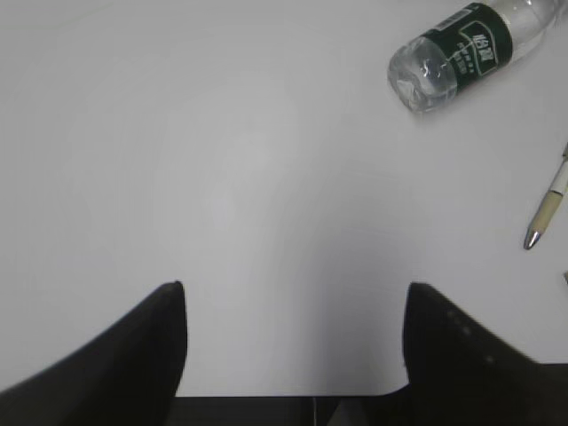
What translation of the gripper, in its own frame, lands the fingertips on the bottle? Answer in a sentence.

Relative to the gripper's fingertips, the bottle is positioned 144 mm to the right, 69 mm up and 250 mm forward.

Which way is the pen at (559, 186) from the fingertips, left or right, and how far? Answer in a sentence.

The side offset from the fingertips to the pen at (559, 186) works out to 223 mm to the right.

how far forward along the gripper's pointing direction is the pen at (559, 186) relative to the finger tips
Answer in a sentence.

Along the tool axis, the pen at (559, 186) sits beyond the tool tip by 244 mm.

